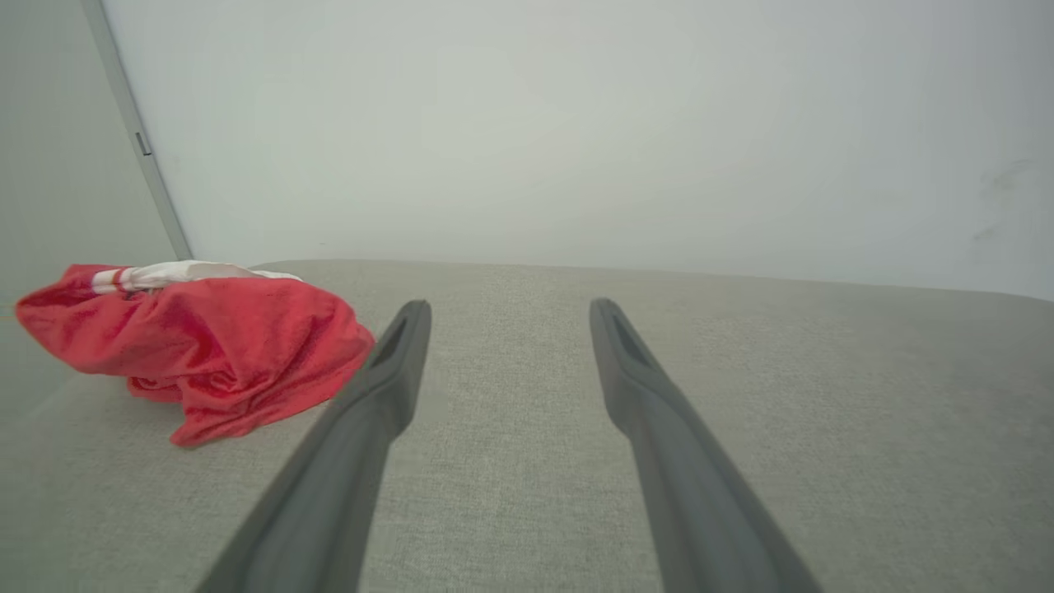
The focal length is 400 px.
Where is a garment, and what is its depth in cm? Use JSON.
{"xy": [240, 343], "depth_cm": 24.2}
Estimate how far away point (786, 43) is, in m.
0.537
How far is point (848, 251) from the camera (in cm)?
66.6
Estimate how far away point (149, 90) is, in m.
0.601
